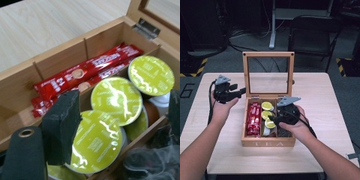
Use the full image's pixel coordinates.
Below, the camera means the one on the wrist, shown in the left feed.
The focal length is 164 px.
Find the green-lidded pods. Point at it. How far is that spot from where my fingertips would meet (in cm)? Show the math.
Where the fingertips would meet: at (122, 99), depth ≈ 11.2 cm
Green-lidded pods: at (116, 100), depth ≈ 16.5 cm
Forward = object depth - fingertip depth = 16.5 - 11.2 = 5.3 cm
Right of the fingertips ≈ -0.2 cm
Down from the fingertips ≈ 0.4 cm
Total distance = sqrt(forward^2 + right^2 + down^2) = sqrt(5.3^2 + (-0.2)^2 + 0.4^2) = 5.3 cm
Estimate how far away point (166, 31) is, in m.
0.21
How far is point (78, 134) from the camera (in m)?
0.14
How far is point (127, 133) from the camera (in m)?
0.18
